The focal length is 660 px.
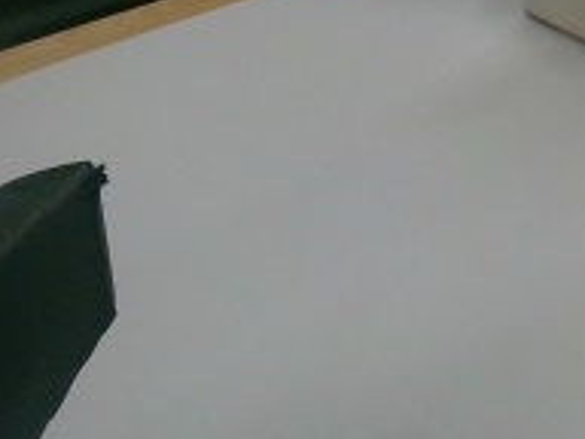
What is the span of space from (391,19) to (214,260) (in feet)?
0.79

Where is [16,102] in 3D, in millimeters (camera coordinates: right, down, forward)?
(-158, -68, 397)

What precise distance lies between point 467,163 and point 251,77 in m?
0.15

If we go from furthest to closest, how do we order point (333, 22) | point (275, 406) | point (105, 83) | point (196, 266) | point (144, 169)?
point (333, 22), point (105, 83), point (144, 169), point (196, 266), point (275, 406)

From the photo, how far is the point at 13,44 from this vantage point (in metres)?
1.78

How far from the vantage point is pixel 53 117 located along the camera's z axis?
38.4 cm

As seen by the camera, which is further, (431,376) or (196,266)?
(196,266)

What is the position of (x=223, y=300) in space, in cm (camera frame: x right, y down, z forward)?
(-2.8, 3.4, 28.2)

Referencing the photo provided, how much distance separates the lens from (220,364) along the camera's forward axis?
25.9 cm

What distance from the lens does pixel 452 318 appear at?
268mm

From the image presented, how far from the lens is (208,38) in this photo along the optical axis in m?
0.44

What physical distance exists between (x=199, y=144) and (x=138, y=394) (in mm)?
152

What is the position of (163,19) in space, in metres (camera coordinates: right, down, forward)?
(-0.092, -0.144, 0.490)

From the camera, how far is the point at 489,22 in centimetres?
44.5

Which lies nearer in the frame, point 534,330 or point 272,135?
point 534,330

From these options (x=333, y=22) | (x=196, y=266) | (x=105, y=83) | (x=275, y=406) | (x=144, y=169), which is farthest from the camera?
(x=333, y=22)

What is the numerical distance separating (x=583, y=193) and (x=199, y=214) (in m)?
0.19

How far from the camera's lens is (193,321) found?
10.83 inches

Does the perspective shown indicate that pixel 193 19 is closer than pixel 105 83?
No

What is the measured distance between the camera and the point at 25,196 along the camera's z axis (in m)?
0.09

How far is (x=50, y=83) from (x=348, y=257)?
0.23 metres

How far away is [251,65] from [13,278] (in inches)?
14.00

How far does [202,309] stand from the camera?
10.99 inches
